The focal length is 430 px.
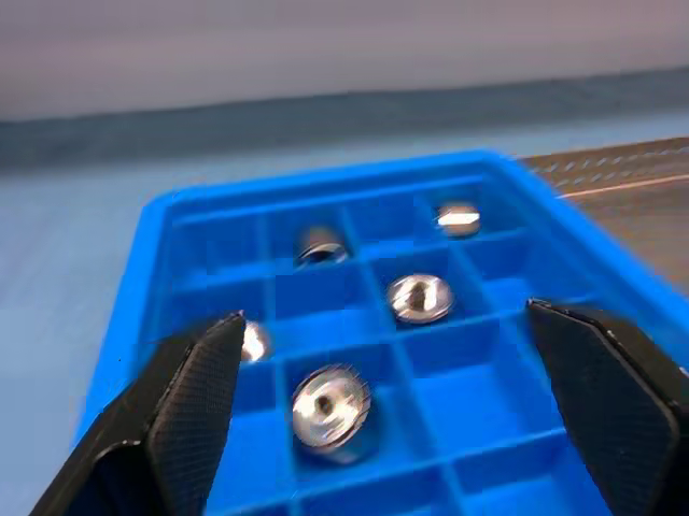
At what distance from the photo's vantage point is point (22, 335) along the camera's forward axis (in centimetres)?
24.9

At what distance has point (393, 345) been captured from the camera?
0.191m

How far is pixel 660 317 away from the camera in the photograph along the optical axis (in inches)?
7.04

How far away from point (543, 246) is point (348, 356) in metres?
0.129

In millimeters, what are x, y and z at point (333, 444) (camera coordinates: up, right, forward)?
(-74, -5, 167)

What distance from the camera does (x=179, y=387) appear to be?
0.224 feet

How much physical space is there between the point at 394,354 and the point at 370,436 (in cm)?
3.6

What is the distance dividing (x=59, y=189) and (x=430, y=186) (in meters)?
0.327

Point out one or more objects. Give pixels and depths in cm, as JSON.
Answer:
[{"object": "flanged roller", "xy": [332, 406], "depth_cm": 17.7}]

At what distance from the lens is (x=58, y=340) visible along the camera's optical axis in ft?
0.809

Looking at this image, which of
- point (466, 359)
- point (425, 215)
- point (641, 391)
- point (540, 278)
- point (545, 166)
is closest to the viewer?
point (641, 391)

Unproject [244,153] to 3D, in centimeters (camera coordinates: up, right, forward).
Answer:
(10.9, -10.3, 43.2)

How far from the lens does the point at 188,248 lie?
249mm

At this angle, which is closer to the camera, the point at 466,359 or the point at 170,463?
the point at 170,463

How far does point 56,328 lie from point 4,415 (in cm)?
5.7

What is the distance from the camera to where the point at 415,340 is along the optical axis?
198mm

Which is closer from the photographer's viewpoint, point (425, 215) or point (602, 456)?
point (602, 456)

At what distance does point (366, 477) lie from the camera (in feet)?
0.485
